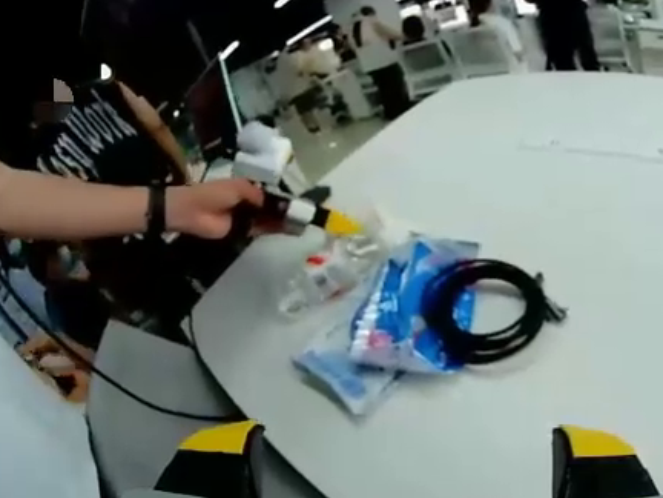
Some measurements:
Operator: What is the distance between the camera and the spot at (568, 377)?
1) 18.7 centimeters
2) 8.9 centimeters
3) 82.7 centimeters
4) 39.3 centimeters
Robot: 1
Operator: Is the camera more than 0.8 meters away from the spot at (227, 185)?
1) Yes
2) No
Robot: 2
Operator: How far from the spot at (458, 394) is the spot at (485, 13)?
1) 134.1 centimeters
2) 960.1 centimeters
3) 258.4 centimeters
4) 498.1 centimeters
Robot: 3
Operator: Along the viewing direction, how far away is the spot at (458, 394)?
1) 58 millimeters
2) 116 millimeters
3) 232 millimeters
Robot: 3
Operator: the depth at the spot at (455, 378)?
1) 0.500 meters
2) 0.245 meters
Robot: 2
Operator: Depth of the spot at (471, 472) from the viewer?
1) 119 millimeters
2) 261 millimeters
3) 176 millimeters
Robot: 3
